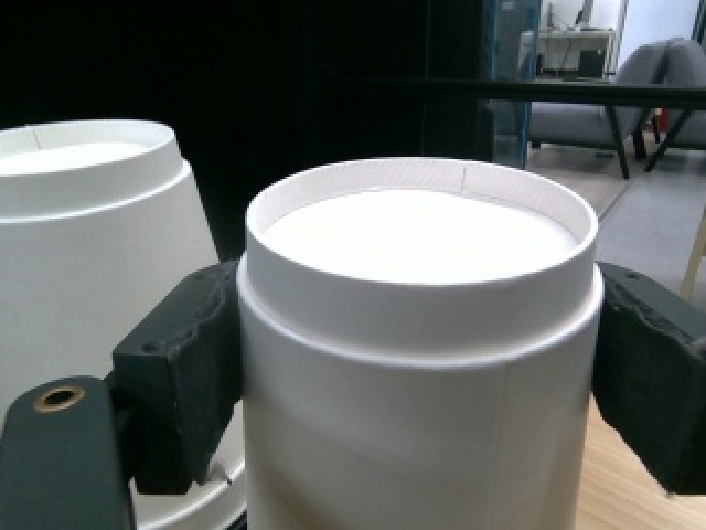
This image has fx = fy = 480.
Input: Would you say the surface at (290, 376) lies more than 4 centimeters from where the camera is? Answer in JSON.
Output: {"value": true}
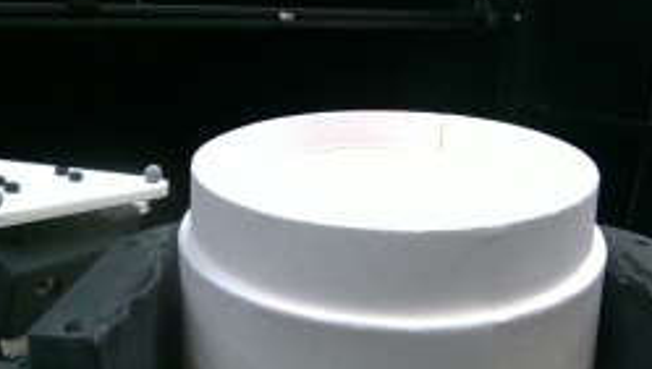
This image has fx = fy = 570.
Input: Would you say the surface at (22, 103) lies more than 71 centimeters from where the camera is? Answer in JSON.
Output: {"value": true}
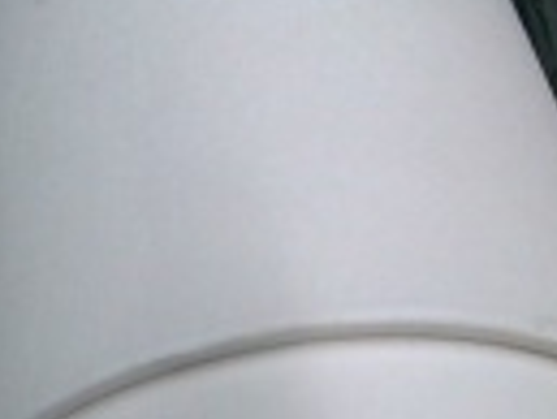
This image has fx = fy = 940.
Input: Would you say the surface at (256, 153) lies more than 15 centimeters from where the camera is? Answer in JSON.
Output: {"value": false}
